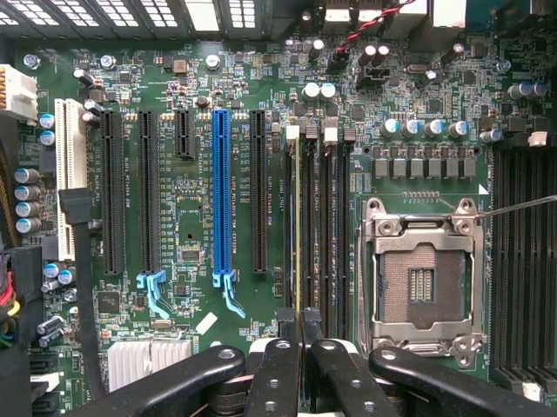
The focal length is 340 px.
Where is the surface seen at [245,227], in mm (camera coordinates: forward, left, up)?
(199, 18, -8)

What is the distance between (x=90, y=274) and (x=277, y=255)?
0.343 feet

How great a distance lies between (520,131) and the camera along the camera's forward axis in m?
0.20

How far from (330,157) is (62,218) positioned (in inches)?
5.87

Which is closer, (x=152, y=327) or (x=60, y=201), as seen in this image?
(x=60, y=201)

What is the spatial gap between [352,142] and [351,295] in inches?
3.50

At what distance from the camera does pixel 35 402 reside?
0.19 meters

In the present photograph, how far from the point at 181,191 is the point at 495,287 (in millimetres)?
197

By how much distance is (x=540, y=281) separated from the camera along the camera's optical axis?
0.675ft

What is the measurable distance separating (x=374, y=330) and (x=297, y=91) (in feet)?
0.48

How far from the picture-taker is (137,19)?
17.3cm

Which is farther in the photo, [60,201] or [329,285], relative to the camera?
[329,285]

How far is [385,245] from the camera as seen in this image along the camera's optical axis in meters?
0.20

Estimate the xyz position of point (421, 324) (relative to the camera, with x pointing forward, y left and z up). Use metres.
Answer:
(0.202, -0.085, -0.066)

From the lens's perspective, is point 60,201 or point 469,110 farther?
point 469,110

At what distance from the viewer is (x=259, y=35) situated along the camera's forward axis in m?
0.19

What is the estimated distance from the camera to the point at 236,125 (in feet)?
0.65

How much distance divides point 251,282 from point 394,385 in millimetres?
116

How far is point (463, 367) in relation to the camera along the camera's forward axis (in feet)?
0.68

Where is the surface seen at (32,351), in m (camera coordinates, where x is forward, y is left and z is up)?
(0.196, 0.142, -0.080)

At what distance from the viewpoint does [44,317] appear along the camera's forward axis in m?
0.20
